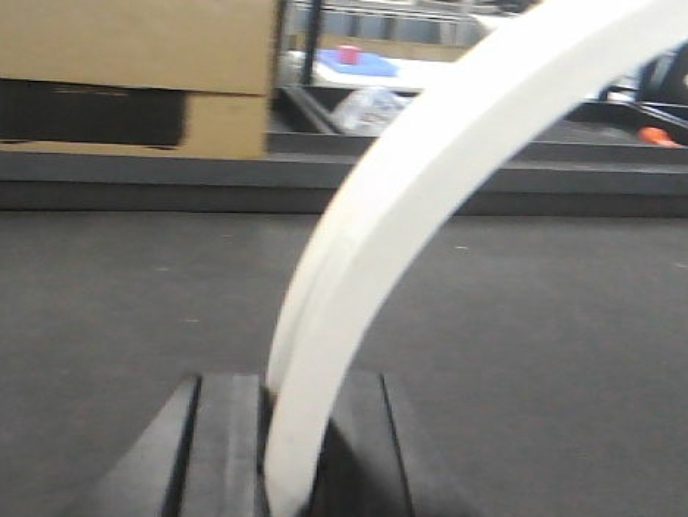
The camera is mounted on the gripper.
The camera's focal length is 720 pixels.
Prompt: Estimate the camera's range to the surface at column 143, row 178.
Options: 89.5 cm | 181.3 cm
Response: 89.5 cm

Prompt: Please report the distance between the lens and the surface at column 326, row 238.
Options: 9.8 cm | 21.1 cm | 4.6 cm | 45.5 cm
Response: 9.8 cm

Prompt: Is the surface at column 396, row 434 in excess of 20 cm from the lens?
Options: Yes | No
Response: No

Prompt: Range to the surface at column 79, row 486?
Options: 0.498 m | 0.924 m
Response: 0.498 m

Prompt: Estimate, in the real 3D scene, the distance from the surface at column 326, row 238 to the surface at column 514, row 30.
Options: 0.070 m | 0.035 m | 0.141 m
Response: 0.035 m

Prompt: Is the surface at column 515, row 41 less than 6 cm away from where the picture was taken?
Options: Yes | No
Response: No

